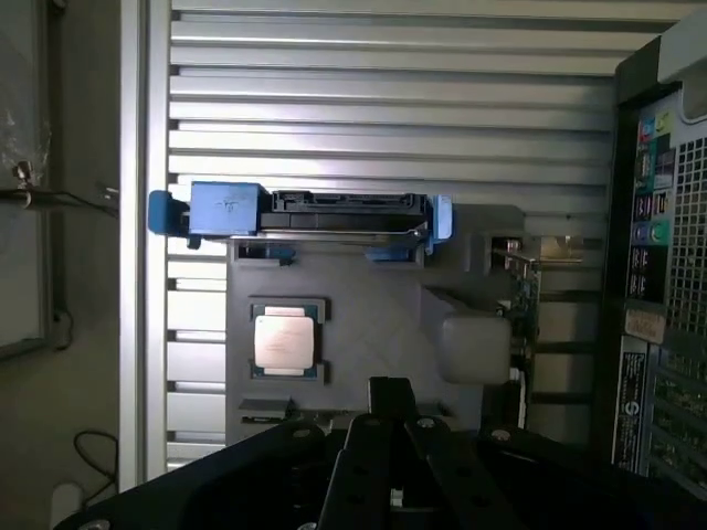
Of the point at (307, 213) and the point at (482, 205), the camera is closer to the point at (307, 213).
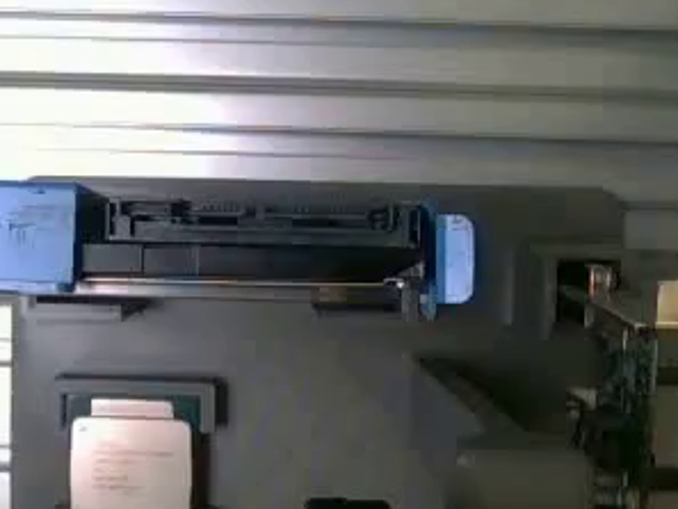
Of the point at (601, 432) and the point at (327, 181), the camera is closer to the point at (601, 432).
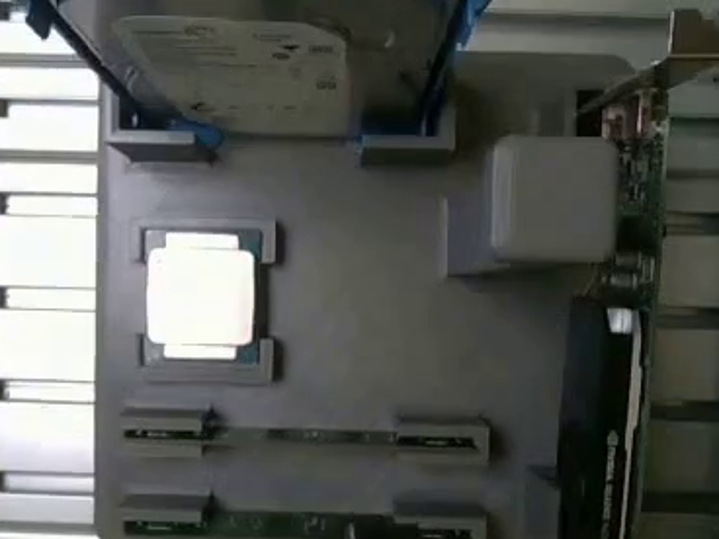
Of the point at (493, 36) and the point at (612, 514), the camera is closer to the point at (612, 514).
